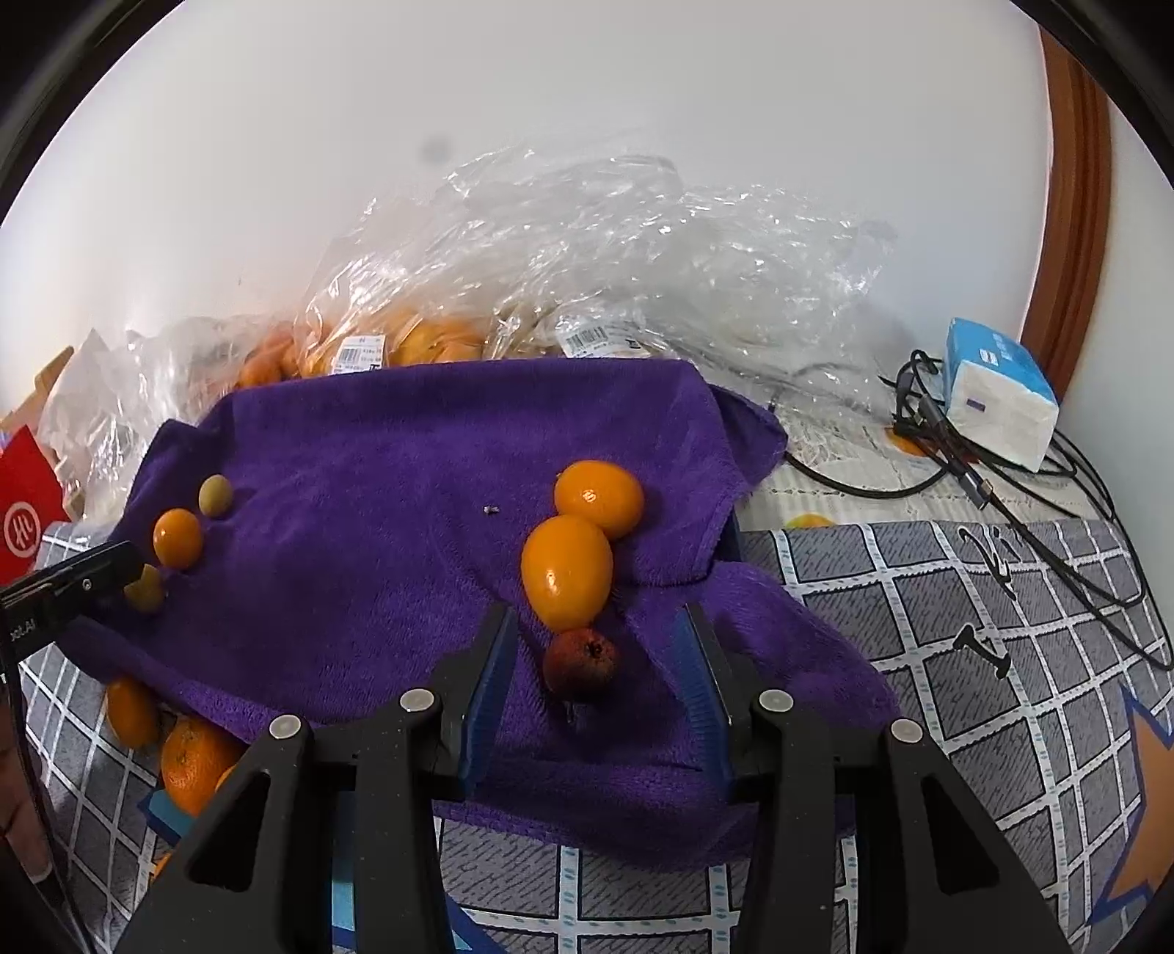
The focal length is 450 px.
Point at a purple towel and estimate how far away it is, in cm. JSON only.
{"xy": [381, 454], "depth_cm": 23.3}
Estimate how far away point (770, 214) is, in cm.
23.2
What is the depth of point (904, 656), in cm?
13.4
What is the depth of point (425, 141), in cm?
26.8
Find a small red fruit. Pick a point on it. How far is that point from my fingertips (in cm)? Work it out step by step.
Where the fingertips would meet: at (599, 624), depth ≈ 12.9 cm
Small red fruit: at (581, 663), depth ≈ 12.6 cm
Ahead = object depth − fingertip depth = 12.6 − 12.9 = -0.3 cm
Right of the fingertips ≈ -0.5 cm
Down from the fingertips ≈ 1.1 cm
Straight-line distance = √(ahead² + right² + down²) = √((-0.3)² + (-0.5)² + 1.1²) = 1.2 cm
